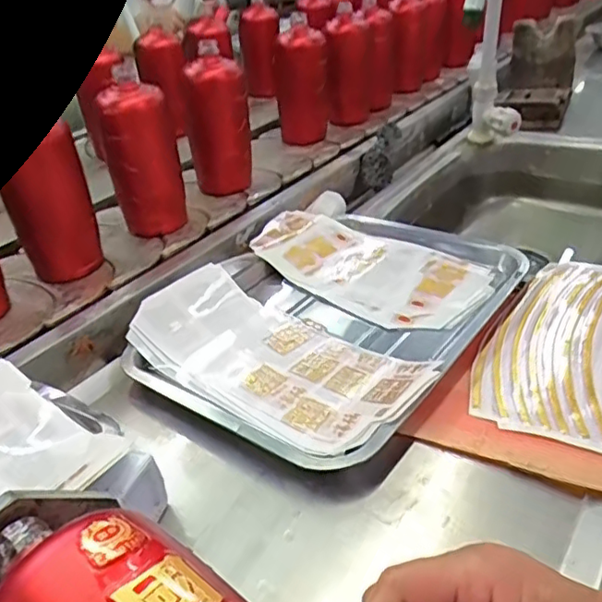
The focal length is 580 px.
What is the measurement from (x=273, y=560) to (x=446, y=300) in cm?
30.9

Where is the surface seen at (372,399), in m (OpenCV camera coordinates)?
(0.055, 0.076, 0.452)

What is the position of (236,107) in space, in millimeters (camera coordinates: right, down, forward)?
(-84, -254, 769)

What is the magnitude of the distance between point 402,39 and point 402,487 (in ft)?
3.10

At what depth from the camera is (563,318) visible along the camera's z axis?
52.8 centimetres

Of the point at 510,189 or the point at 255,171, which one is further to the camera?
the point at 510,189

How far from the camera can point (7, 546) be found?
0.796 feet

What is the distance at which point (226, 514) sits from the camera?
392mm

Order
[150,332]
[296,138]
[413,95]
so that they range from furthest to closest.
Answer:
[413,95], [296,138], [150,332]

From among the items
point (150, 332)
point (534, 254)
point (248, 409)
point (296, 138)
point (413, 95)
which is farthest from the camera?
point (413, 95)

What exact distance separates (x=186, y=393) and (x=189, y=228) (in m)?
0.30

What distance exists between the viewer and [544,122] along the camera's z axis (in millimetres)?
1015

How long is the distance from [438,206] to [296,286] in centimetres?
53.6

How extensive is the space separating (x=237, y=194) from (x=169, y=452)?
44.8 centimetres

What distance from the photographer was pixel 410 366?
48.0 cm

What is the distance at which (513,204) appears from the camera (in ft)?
3.14

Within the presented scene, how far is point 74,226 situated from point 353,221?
320 millimetres

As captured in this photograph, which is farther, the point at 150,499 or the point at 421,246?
the point at 421,246

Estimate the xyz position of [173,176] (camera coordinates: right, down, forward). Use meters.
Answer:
(-0.155, -0.150, 0.708)

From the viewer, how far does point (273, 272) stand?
0.65m

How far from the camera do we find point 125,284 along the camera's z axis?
623mm

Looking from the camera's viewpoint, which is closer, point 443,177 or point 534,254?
point 534,254

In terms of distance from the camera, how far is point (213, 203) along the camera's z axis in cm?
79.2
